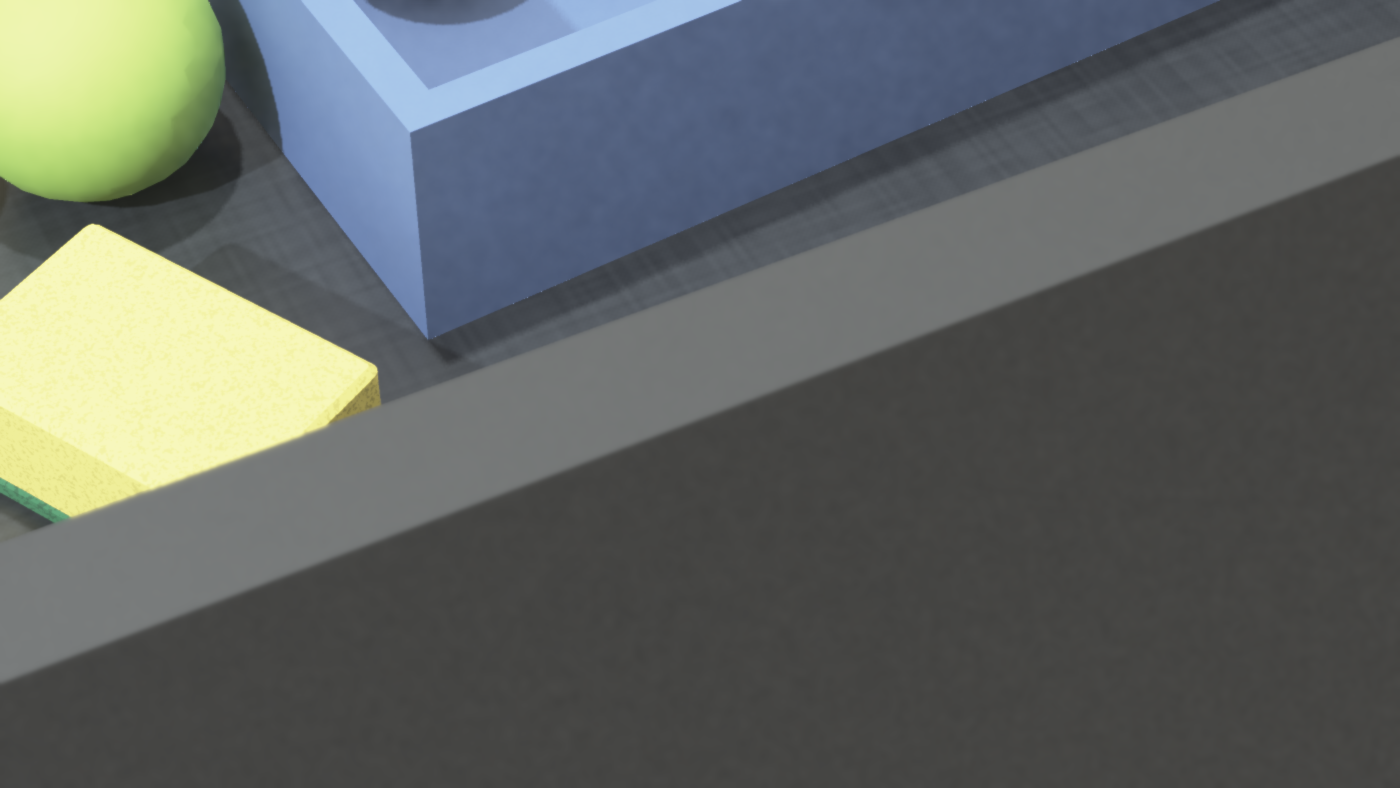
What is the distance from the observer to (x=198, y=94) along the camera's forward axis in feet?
2.572

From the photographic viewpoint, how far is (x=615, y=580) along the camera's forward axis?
0.372m

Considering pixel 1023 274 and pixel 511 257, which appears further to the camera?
pixel 511 257

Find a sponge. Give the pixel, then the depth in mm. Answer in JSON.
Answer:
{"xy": [149, 377], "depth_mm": 712}

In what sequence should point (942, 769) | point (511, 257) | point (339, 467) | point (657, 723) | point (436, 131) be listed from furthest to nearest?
point (511, 257)
point (436, 131)
point (942, 769)
point (657, 723)
point (339, 467)

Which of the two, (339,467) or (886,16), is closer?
(339,467)

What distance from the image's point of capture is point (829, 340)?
0.367 metres

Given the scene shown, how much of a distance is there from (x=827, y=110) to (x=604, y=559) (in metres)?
0.454

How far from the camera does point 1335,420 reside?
0.431 meters

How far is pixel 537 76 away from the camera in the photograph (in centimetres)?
73.7

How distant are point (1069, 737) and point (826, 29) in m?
0.361

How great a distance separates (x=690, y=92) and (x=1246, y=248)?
39.4 cm

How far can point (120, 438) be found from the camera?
27.48 inches

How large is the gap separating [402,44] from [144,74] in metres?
0.107

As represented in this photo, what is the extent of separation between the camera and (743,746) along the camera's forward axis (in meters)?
0.414

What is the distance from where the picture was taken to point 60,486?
28.22 inches

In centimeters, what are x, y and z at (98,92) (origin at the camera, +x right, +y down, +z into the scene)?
(-15.9, -8.0, 76.4)

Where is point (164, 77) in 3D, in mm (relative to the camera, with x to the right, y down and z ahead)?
(-143, -85, 772)
